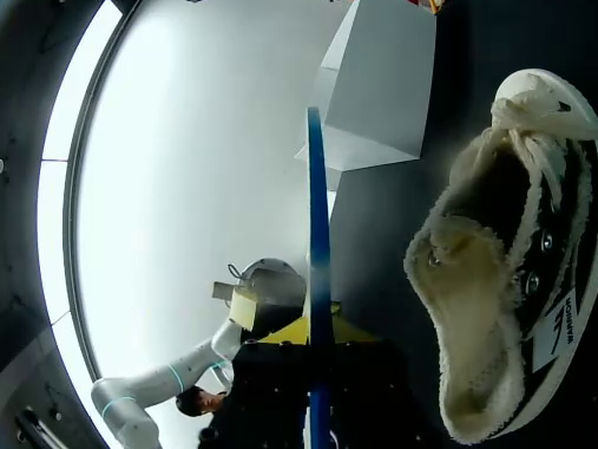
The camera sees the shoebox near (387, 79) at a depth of 28.0 centimeters.
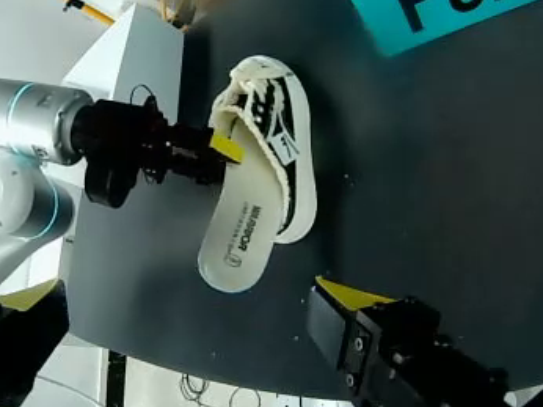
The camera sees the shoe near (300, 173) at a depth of 35.6 centimeters.
